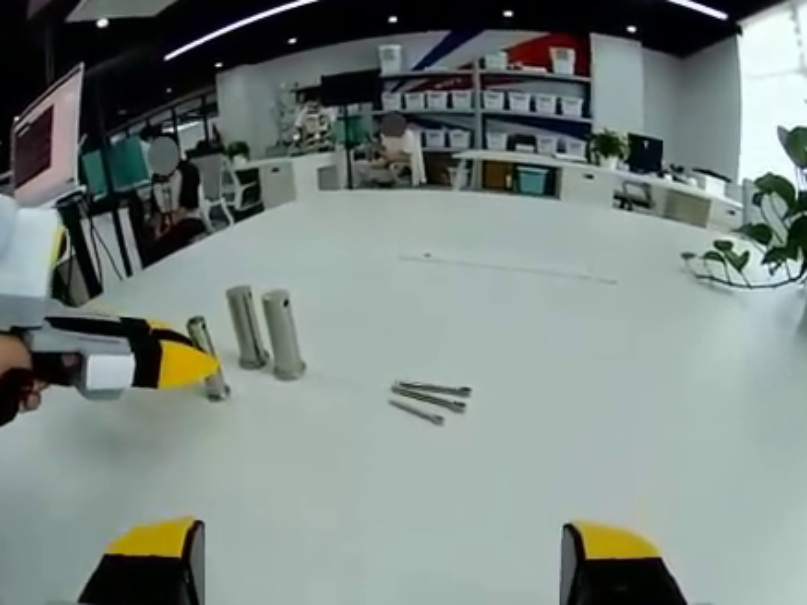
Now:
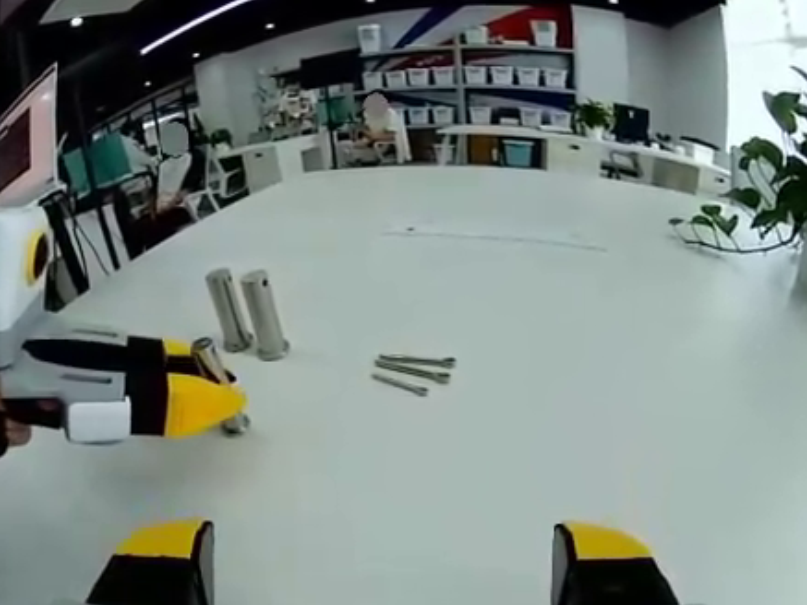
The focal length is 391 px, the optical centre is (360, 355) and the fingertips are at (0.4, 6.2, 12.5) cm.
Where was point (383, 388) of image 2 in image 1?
[399, 414]
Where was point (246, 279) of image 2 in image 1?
[266, 297]
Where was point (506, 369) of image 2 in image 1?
[520, 400]
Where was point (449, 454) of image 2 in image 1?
[463, 482]
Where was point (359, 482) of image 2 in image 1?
[371, 505]
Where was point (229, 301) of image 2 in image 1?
[248, 318]
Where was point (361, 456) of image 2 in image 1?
[374, 480]
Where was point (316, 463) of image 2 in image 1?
[328, 484]
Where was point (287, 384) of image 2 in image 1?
[302, 404]
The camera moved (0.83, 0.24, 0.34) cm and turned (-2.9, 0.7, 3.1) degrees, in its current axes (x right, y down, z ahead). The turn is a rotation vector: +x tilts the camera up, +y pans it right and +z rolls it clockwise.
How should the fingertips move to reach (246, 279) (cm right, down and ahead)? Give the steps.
Same point in image 1: (266, 297)
Lens distortion: too large to triangulate
Depth by eye ≈ 25.7 cm
Right of the camera ≈ -7.8 cm
Down from the camera ≈ -5.2 cm
Offset = (right, down, depth) − fingertips = (-7.8, -5.2, 25.7) − (0.4, 6.2, 12.5) = (-8.2, -11.4, 13.2) cm
Would the fingertips close on that exact spot? no
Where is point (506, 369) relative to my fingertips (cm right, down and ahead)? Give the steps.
Same point in image 1: (520, 400)
Lens distortion: small
Corrected for the turn = (520, 400) rotated by (2.9, -0.7, -3.1) degrees = (515, 371)
Parallax in x = 515 − 506 = 9 px, too small to triangulate
Depth by eye ≈ 24.6 cm
Right of the camera ≈ 9.7 cm
Down from the camera ≈ 1.0 cm
Offset = (right, down, depth) − fingertips = (9.7, 1.0, 24.6) − (0.4, 6.2, 12.5) = (9.3, -5.2, 12.1) cm
Would the fingertips close on that exact spot? no
